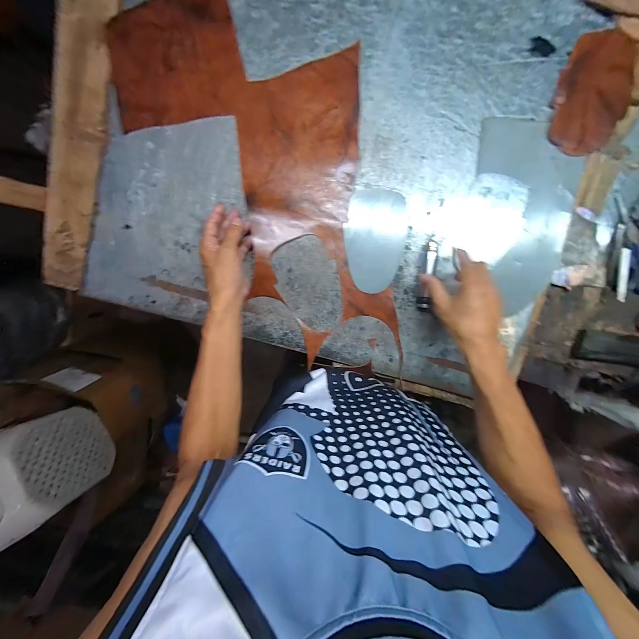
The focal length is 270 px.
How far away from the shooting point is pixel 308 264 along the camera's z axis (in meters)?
0.467

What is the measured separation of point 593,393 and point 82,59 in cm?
134.8

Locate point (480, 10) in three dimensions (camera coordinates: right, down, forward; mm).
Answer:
(237, -456, 401)

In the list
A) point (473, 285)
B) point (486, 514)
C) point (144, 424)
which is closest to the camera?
point (486, 514)

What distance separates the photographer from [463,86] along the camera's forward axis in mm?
417

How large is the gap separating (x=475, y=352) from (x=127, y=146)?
2.020 ft

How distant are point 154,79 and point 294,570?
635 millimetres

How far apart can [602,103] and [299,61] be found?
45.2cm

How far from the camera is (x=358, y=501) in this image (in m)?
0.225

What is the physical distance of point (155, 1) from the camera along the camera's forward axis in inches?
15.82

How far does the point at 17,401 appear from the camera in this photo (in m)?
1.105

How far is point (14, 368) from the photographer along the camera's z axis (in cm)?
105.1

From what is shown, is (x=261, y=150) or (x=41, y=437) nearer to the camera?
(x=261, y=150)

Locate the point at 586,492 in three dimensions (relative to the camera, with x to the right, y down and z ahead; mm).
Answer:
(1141, 740, 1161)

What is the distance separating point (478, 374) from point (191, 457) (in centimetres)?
38.6

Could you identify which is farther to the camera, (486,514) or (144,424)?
(144,424)

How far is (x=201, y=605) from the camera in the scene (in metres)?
0.153

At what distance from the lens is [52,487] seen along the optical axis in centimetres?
76.0

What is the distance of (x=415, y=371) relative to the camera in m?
0.489

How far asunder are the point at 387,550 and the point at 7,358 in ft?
4.822

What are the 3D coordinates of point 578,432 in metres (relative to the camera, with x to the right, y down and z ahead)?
(1.413, 0.620, 1.485)

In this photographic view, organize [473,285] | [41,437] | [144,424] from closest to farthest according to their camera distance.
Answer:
[473,285], [41,437], [144,424]

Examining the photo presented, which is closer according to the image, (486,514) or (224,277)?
(486,514)
